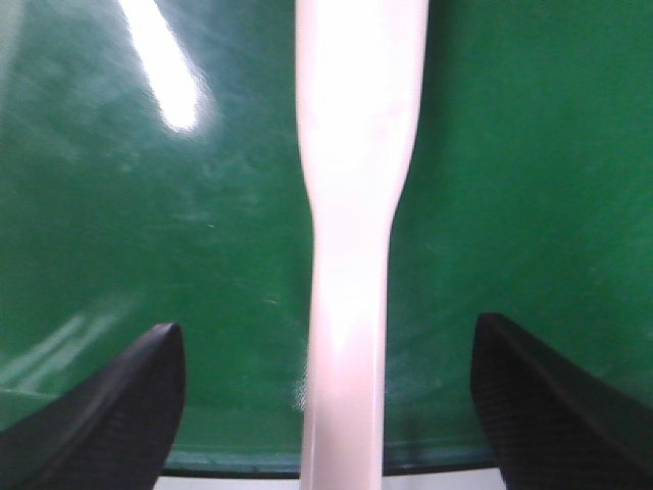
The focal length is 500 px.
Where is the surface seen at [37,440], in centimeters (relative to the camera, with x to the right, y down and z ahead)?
(-3.9, 2.9, 6.9)

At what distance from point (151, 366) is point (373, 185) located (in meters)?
0.087

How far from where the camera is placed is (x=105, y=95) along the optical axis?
0.205 m

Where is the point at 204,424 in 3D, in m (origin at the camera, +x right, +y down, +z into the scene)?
(-0.056, 0.090, 0.232)

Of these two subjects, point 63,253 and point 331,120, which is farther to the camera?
point 63,253

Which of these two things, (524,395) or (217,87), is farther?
(217,87)

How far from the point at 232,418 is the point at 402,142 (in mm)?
153

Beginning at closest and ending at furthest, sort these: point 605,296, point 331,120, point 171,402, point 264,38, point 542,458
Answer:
point 542,458 < point 171,402 < point 331,120 < point 264,38 < point 605,296

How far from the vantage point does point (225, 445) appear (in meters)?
0.230

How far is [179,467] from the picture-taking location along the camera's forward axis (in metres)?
0.223

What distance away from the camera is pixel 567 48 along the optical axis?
0.674 ft

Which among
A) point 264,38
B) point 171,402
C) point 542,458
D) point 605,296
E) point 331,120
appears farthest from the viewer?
point 605,296

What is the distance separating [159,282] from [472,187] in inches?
5.58

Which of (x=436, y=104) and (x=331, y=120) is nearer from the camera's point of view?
(x=331, y=120)

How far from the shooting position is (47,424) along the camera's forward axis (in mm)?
74

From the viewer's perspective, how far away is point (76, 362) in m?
0.229

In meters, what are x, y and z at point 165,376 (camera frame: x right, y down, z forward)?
(-0.033, 0.030, 0.104)

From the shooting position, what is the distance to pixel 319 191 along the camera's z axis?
0.158 meters

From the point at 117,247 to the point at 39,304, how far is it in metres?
0.044

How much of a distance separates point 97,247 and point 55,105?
0.060 metres

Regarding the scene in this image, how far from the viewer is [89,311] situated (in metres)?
0.224

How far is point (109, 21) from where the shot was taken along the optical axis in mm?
199

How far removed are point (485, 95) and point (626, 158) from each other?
0.219 ft
